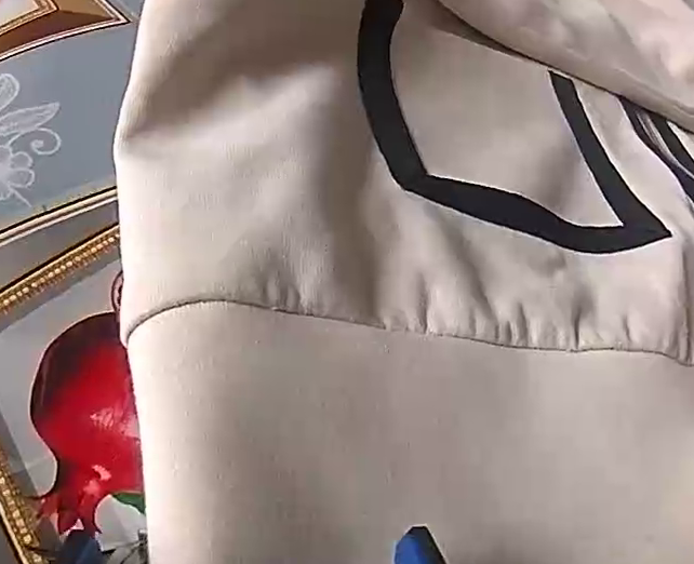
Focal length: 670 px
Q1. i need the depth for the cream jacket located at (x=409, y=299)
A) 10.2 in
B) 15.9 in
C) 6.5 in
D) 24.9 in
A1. C

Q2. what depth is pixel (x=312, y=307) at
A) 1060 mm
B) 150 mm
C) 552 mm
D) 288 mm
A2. B

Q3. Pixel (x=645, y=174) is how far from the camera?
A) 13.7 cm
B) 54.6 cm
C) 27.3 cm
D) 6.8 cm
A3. C

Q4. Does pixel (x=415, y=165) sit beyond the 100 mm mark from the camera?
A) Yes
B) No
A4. A

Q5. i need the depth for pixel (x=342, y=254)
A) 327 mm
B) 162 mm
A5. B

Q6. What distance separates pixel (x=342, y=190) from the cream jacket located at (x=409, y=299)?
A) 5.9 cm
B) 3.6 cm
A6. B

